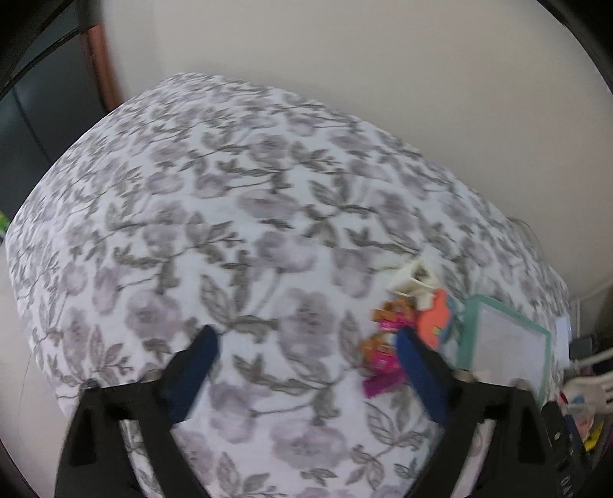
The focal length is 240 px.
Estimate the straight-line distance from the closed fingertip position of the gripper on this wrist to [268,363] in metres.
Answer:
0.11

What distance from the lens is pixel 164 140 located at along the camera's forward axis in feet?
1.06

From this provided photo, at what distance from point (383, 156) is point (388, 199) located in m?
0.10

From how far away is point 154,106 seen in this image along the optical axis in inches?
14.81

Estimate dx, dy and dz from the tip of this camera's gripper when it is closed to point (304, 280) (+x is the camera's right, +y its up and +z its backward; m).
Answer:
(-0.001, 0.016, -0.120)

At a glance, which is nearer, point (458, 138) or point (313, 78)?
point (458, 138)

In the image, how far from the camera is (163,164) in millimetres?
298

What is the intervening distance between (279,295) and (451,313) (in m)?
0.20

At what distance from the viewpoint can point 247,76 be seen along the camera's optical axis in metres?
0.44

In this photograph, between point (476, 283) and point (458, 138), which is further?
point (458, 138)

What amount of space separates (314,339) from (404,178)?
282 mm

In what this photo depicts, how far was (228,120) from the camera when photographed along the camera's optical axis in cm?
35.7

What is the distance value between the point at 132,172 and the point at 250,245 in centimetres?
25.7

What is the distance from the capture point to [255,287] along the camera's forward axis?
241 millimetres

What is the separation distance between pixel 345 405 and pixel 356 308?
10.3 centimetres

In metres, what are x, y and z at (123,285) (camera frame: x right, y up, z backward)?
(-0.216, -0.026, -0.218)

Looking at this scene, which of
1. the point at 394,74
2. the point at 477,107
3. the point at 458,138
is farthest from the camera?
the point at 458,138

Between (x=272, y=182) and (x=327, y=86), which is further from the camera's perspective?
(x=327, y=86)

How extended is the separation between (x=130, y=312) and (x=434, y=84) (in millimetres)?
572

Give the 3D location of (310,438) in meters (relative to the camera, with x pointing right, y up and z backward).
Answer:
(0.005, -0.172, -0.184)

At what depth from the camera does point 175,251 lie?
0.24 m

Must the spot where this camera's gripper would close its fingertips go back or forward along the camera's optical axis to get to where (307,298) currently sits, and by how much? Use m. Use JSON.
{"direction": "forward", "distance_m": 0.112}

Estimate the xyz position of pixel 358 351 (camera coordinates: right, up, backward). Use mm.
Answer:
(55, -90, -226)

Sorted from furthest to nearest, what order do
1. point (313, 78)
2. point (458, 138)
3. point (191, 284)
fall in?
point (313, 78) → point (458, 138) → point (191, 284)

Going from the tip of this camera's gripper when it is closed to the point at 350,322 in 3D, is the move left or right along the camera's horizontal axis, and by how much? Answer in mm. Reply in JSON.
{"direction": "right", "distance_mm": 48}

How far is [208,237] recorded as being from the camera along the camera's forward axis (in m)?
0.26

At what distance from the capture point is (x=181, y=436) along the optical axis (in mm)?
164
